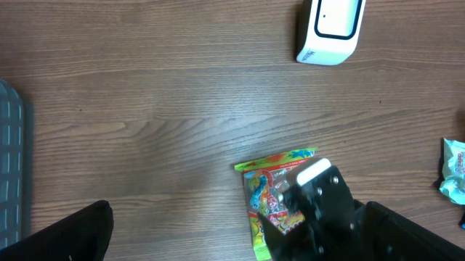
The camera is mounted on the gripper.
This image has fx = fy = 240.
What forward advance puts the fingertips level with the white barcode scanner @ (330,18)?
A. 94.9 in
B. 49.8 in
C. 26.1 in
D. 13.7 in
D
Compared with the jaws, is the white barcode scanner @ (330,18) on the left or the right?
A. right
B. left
A
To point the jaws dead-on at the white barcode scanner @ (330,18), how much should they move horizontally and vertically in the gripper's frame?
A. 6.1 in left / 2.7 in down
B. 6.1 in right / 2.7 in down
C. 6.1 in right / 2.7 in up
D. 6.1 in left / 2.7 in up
C
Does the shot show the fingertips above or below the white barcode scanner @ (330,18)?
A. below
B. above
A
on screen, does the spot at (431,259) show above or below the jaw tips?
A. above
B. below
B
